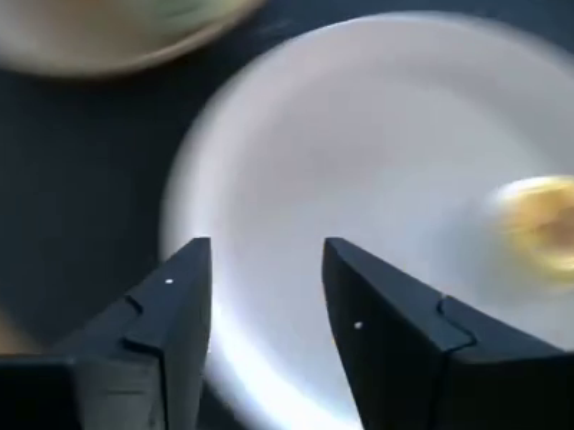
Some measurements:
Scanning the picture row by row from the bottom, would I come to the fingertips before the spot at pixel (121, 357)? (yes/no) No.
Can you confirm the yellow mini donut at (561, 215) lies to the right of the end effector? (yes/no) Yes.
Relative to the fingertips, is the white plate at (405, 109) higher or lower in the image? Higher.
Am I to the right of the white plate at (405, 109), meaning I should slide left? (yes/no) No.
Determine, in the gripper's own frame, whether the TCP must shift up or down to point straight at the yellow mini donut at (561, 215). Down.
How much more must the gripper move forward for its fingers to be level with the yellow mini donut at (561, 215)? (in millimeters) About 71 mm.
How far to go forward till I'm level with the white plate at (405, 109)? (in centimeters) About 12.5 cm.
